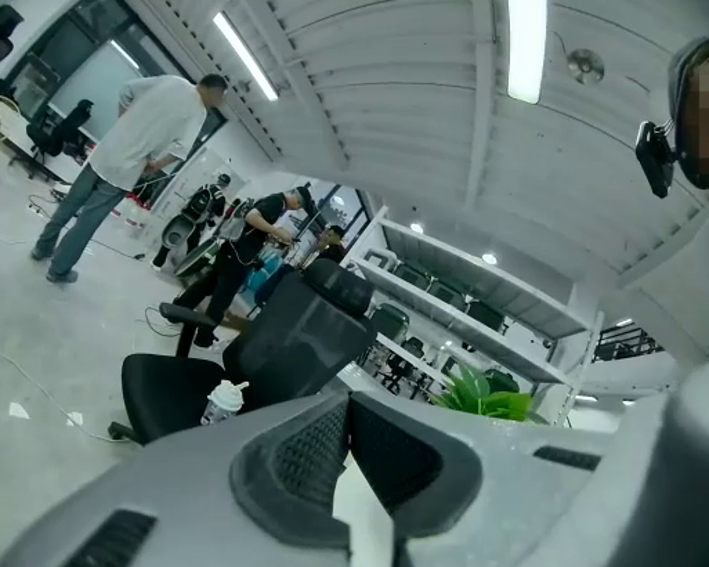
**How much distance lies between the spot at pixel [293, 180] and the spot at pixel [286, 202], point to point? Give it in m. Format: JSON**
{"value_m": 3.29}

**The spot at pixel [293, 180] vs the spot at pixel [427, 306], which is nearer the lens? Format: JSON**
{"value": "spot at pixel [427, 306]"}

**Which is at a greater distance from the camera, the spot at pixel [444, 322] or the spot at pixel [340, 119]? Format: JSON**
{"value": "spot at pixel [340, 119]"}

